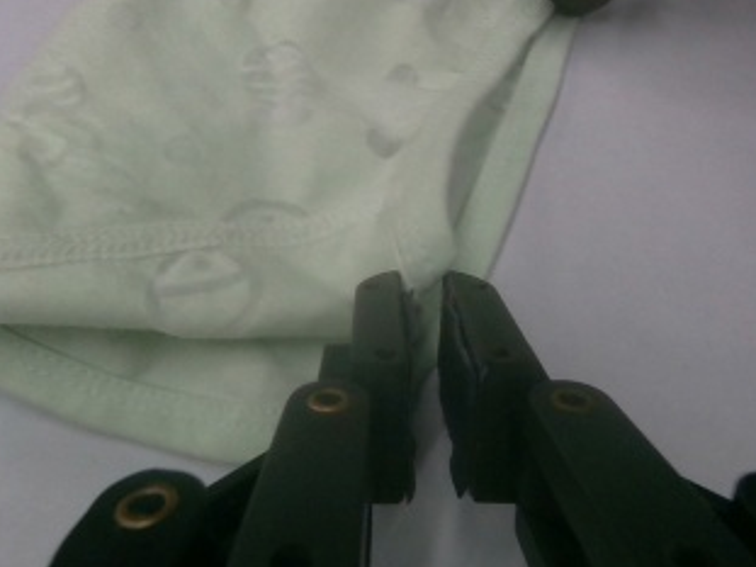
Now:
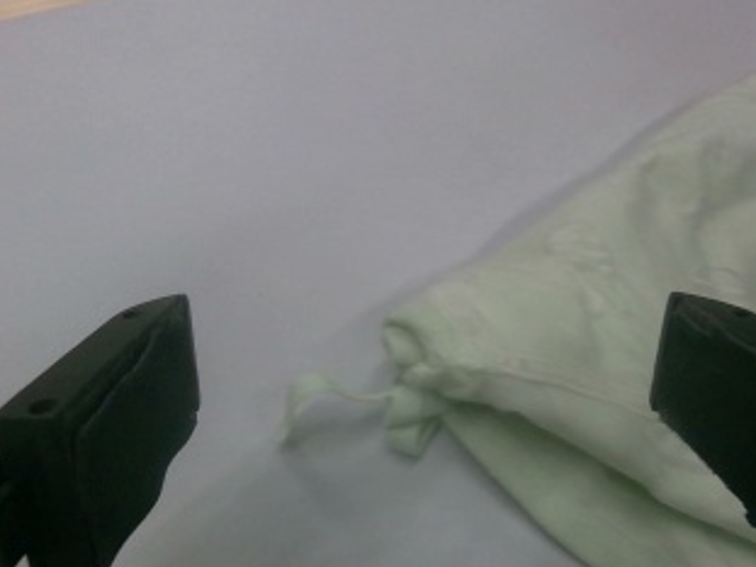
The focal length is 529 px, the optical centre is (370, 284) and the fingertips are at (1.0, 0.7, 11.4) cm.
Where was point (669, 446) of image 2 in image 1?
[172, 275]
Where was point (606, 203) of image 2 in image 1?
[85, 16]
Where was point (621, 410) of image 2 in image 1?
[92, 263]
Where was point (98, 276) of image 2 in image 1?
out of view
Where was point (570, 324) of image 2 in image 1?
[2, 189]
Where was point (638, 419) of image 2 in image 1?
[123, 264]
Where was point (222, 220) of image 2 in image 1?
out of view
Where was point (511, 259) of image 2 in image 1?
out of view
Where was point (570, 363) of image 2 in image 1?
[3, 237]
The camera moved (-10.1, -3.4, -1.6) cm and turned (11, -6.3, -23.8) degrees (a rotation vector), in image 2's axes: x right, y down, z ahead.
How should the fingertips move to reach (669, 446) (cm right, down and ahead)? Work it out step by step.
Same point in image 1: (172, 275)
Lens distortion: small
Without the rotation = (172, 275) rotated by (-11, 6.3, 23.8) degrees = (233, 308)
Shift in x = 233 − 669 = -436 px
Pixels from centre = 233 − 370 = -137 px
Depth = (focal length × move right − pixels from centre × move ahead) ÷ shift = (529 × (-10.1) − (-137) × (-1.6)) ÷ (-436) = (-5342.9 − 219.2) ÷ (-436) = -5562.1 ÷ (-436) = 12.8 cm
Right of the camera = (x − centre x) × depth ÷ focal length = (669 − 370) × 12.8 ÷ 529 = 7.2 cm
Down from the camera = (y − centre y) × depth ÷ focal length = (446 − 284) × 12.8 ÷ 529 = 3.9 cm
From the fingertips = (right, down, depth) − fingertips = (7.2, 3.9, 12.8) − (1.0, 0.7, 11.4) = (6.2, 3.2, 1.4) cm
Would the fingertips close on that exact spot? no
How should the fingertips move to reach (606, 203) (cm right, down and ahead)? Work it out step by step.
Same point in image 1: (85, 16)
Lens distortion: small
Without the rotation = (85, 16) rotated by (-11, 6.3, 23.8) degrees = (270, 71)
Shift in x = 270 − 606 = -336 px
Pixels from centre = 270 − 370 = -100 px
Depth = (focal length × move right − pixels from centre × move ahead) ÷ shift = (529 × (-10.1) − (-100) × (-1.6)) ÷ (-336) = (-5342.9 − 160) ÷ (-336) = -5502.9 ÷ (-336) = 16.4 cm
Right of the camera = (x − centre x) × depth ÷ focal length = (606 − 370) × 16.4 ÷ 529 = 7.3 cm
Down from the camera = (y − centre y) × depth ÷ focal length = (203 − 284) × 16.4 ÷ 529 = -2.5 cm
From the fingertips = (right, down, depth) − fingertips = (7.3, -2.5, 16.4) − (1.0, 0.7, 11.4) = (6.3, -3.2, 5.0) cm
Would the fingertips close on that exact spot? no
